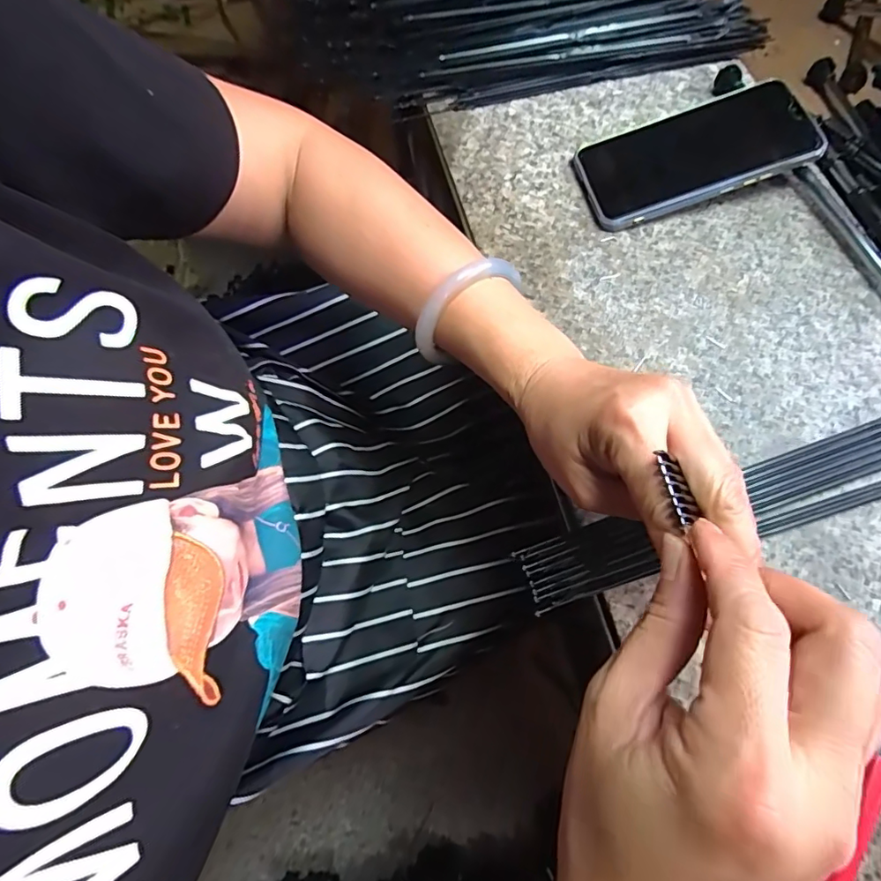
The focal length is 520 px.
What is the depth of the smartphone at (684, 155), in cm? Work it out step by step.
Edge pixels: (585, 198), (808, 114)
Physical size parallel to the image plane: about 16.8 cm
Apparent size = sqrt((808 - 585)^2 + (198 - 114)^2) = 238 px
Depth = focal length * physical size / apparent size = 520 * 16.8 / 238 = 36.7 cm
